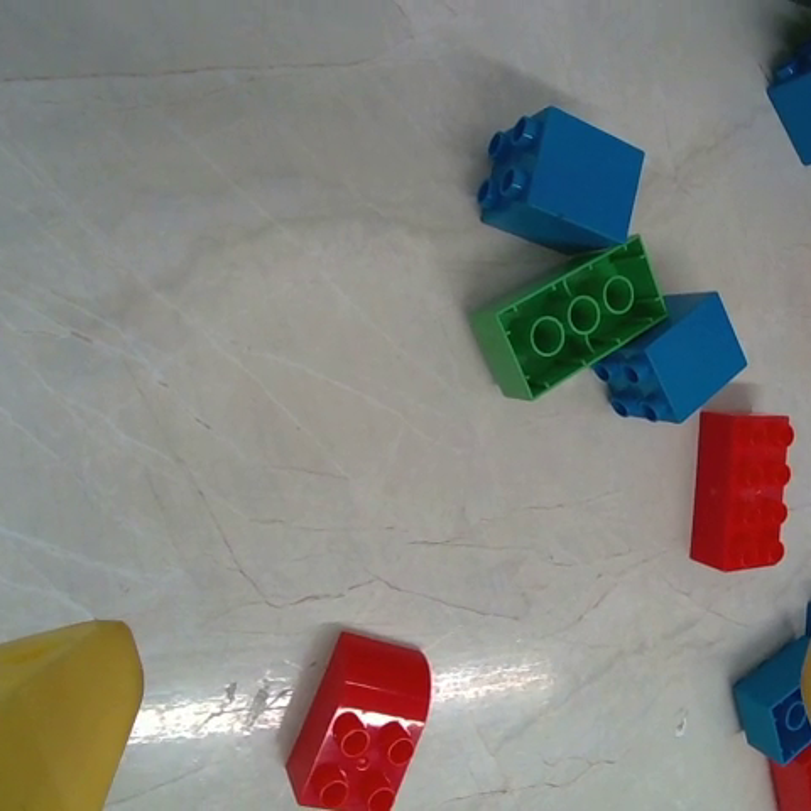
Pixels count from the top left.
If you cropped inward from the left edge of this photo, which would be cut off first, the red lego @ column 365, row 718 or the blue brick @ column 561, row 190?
the red lego

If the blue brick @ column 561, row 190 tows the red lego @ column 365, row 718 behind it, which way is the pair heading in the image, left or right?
right

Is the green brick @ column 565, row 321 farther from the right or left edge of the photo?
left

